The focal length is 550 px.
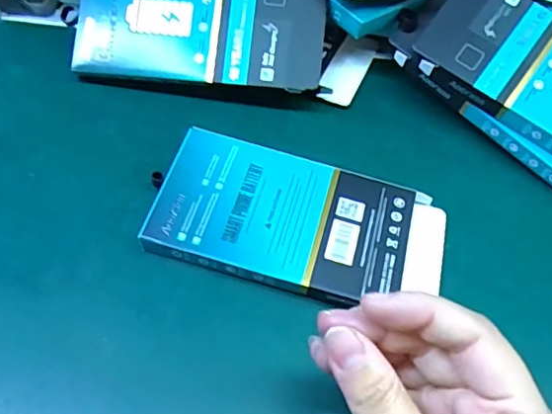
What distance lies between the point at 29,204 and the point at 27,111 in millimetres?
68

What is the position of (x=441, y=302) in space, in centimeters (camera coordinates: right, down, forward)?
(5.8, 3.4, 19.4)

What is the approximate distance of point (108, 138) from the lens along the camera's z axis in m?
0.331

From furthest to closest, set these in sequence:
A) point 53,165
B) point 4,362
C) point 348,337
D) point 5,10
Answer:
1. point 5,10
2. point 53,165
3. point 4,362
4. point 348,337

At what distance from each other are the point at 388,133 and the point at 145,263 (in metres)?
0.172

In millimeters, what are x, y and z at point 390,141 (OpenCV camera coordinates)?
(72, -41, 350)

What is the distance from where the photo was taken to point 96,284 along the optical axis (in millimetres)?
279

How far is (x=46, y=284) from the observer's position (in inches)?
10.86

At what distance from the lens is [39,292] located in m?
0.272

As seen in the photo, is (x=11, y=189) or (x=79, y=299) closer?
(x=79, y=299)

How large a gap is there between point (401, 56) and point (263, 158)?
0.400 feet

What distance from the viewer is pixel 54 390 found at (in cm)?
24.8

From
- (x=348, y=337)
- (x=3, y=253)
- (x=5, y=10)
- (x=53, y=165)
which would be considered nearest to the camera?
(x=348, y=337)

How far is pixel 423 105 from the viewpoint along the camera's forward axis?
1.207ft

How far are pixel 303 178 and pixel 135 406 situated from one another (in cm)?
14.5

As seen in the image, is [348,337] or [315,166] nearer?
[348,337]

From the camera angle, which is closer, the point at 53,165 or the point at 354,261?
the point at 354,261

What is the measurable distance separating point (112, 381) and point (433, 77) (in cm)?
25.4

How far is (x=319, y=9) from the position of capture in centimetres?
34.8

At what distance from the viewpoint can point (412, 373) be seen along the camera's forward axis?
222 mm

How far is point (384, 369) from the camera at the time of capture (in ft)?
0.636

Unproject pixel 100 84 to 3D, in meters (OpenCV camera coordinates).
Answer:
(-0.113, -0.078, 0.354)

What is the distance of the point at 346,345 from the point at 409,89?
9.05 inches
